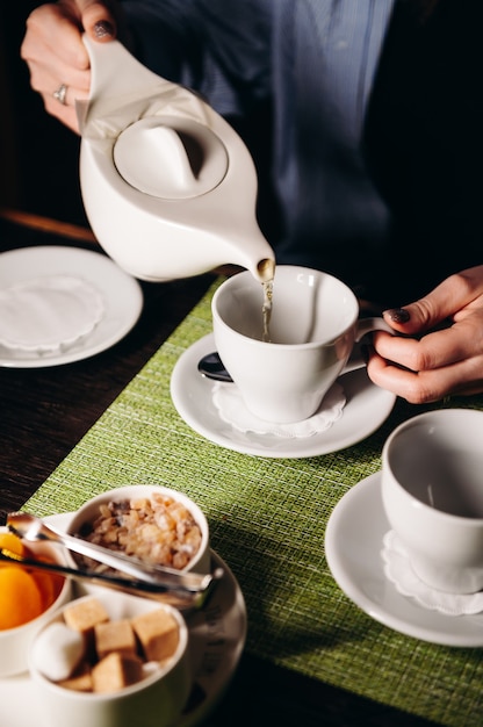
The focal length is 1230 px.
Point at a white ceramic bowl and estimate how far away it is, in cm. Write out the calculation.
Pixel: (148, 492)
Edge pixels: (87, 501), (208, 535)
Size in the image = √((208 - 87)² + (535 - 501)²) = 126 px
Real size ≈ 7.0 cm
Depth = focal length × real size / size in the image = 1230 × 7.0 / 126 = 68.3 cm
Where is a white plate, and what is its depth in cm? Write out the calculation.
Pixel: (273, 445)
Edge pixels: (173, 398), (380, 424)
Size in the image = √((380 - 173)² + (424 - 398)²) = 209 px
Real size ≈ 13.8 cm
Depth = focal length × real size / size in the image = 1230 × 13.8 / 209 = 81.2 cm
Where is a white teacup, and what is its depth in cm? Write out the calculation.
Pixel: (293, 339)
Edge pixels: (237, 386), (346, 286)
Size in the image = √((346 - 237)² + (386 - 286)²) = 148 px
Real size ≈ 9.8 cm
Depth = focal length × real size / size in the image = 1230 × 9.8 / 148 = 81.4 cm
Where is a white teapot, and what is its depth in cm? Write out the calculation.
Pixel: (165, 175)
Edge pixels: (84, 38), (260, 280)
Size in the image = √((260 - 84)² + (280 - 38)²) = 299 px
Real size ≈ 19.7 cm
Depth = focal length × real size / size in the image = 1230 × 19.7 / 299 = 81.0 cm
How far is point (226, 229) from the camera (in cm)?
77.9
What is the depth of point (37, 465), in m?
0.800
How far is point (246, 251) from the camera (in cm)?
76.9
